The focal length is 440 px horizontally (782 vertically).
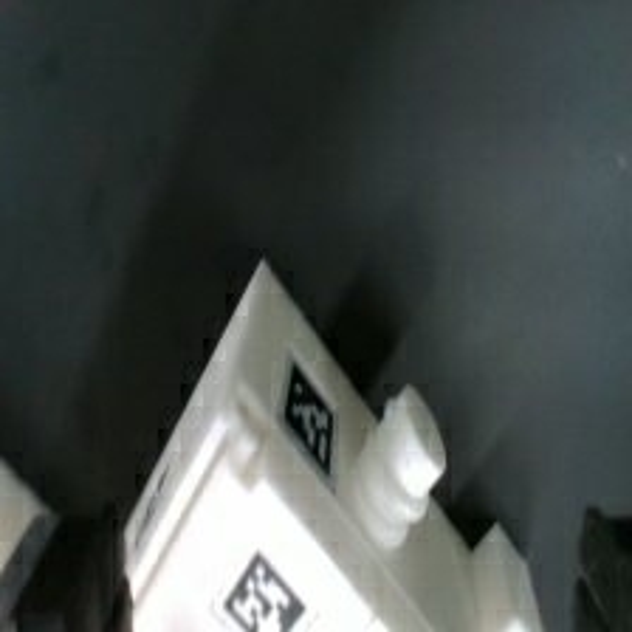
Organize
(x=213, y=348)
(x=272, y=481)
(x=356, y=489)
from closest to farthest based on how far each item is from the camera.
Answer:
1. (x=272, y=481)
2. (x=356, y=489)
3. (x=213, y=348)

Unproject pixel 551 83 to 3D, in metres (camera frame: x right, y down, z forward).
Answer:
(0.076, -0.042, 0.147)

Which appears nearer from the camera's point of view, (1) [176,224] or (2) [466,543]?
(1) [176,224]

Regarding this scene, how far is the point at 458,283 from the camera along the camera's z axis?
16.9 centimetres

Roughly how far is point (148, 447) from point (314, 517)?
0.103 m

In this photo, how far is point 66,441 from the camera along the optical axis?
207 millimetres

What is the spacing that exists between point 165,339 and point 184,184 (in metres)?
0.041

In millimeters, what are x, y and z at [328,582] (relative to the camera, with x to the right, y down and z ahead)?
(3, 47, 136)

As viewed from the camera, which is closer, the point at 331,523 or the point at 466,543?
the point at 331,523

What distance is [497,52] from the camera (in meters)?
0.146

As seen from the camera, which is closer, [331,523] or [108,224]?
[331,523]

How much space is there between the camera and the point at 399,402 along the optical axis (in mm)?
150

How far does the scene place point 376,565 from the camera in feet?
0.483

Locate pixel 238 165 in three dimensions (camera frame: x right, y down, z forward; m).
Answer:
(-0.030, -0.030, 0.165)

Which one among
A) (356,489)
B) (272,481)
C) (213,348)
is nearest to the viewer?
(272,481)

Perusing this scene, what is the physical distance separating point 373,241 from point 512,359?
6.1 cm

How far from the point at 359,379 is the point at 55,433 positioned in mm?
141

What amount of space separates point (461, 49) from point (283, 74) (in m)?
0.060

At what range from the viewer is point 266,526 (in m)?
0.132

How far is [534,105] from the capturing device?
0.491 feet

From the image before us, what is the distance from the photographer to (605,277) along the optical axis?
0.534 ft

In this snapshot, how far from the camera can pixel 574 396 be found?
0.177 m
